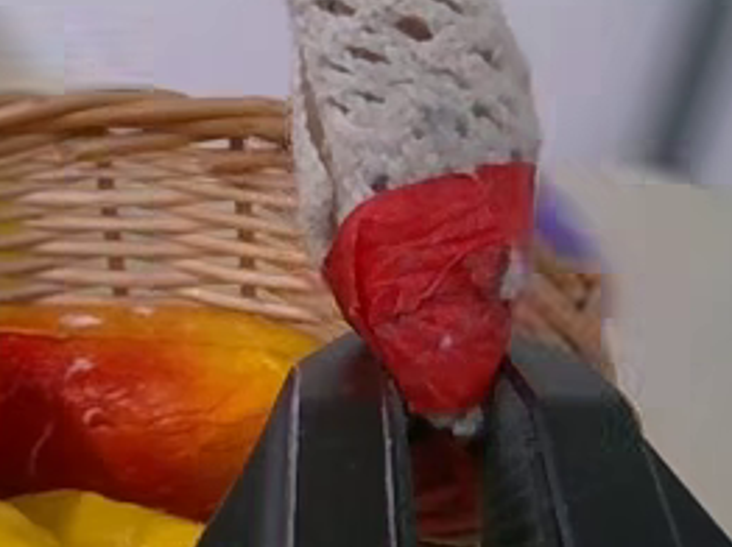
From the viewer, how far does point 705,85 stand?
957 millimetres

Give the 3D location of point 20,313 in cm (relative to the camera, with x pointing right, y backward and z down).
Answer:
(-8.3, -26.0, 1.0)

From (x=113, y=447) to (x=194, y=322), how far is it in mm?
32

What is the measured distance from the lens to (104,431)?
21.4 cm

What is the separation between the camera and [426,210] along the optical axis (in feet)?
0.271

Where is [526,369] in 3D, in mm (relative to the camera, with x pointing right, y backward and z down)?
(12, -83, 7)

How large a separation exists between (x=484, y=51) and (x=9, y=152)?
20.5 centimetres

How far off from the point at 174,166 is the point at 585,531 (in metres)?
0.225

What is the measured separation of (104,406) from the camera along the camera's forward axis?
0.702ft

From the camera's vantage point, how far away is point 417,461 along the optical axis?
0.287ft

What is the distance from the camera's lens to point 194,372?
0.219m

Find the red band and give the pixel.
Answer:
(431, 277)

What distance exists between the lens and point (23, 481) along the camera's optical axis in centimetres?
21.2

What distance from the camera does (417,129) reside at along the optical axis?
84 millimetres
